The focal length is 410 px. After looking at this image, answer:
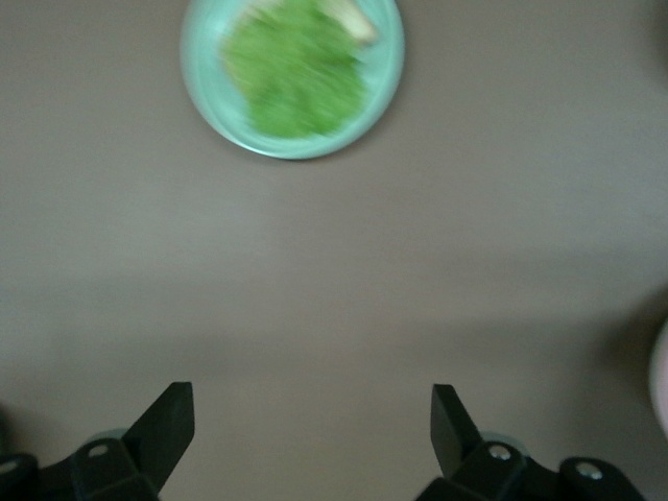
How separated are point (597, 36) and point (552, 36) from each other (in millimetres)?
38

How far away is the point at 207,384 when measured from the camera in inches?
16.35

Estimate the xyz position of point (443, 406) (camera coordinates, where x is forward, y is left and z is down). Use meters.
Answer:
(0.132, -0.035, 0.050)

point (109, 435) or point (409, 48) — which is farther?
point (109, 435)

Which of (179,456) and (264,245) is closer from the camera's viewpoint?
(179,456)

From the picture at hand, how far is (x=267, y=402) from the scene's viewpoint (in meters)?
0.408

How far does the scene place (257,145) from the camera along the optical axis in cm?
38.1

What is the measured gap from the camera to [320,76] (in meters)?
0.362

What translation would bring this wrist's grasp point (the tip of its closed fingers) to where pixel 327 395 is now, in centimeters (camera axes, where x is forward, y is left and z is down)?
(23.7, 0.0, 7.7)

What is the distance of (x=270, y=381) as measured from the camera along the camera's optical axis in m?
0.407

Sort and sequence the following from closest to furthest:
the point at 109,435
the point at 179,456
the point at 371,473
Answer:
1. the point at 179,456
2. the point at 371,473
3. the point at 109,435

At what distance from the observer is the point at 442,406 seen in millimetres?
133

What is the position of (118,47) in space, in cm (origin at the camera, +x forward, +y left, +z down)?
(40.7, 22.2, -21.1)

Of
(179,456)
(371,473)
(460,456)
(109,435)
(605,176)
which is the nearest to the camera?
(460,456)

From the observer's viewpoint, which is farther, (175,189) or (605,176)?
(175,189)

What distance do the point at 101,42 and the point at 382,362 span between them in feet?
1.409

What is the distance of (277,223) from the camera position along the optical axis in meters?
0.399

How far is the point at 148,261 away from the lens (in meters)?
0.416

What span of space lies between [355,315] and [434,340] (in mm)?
79

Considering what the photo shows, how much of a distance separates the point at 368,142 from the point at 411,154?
0.042m

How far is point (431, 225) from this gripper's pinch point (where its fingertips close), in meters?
0.255

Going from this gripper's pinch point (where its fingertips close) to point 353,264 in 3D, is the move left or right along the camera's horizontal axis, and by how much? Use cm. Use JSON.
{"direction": "right", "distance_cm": 2.6}

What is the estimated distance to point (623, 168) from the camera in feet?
1.179

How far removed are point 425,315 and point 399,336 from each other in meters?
0.032

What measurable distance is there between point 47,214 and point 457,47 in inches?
17.65

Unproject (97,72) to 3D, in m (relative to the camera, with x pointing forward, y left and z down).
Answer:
(0.411, 0.246, -0.187)

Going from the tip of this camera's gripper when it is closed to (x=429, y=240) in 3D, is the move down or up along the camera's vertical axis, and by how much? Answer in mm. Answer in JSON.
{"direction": "up", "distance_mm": 76}
